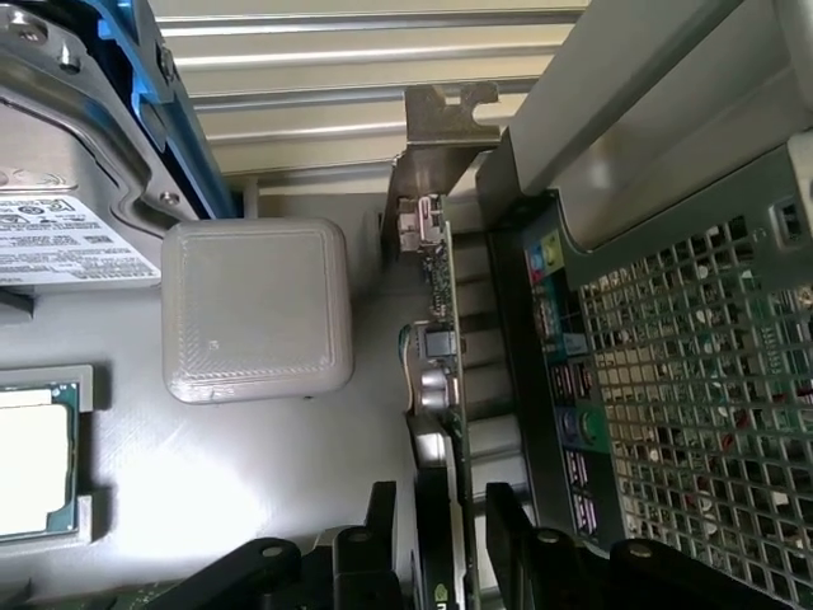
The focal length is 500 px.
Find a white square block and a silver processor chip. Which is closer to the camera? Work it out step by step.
White square block: at (254, 310), depth ≈ 7.5 cm
Silver processor chip: at (31, 464), depth ≈ 17.7 cm
Comparison: 7.5 < 17.7
Closer: white square block
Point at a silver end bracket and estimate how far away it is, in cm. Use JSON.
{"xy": [445, 115], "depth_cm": 10.0}
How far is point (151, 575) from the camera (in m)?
0.189
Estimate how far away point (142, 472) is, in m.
0.195
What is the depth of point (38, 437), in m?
0.179
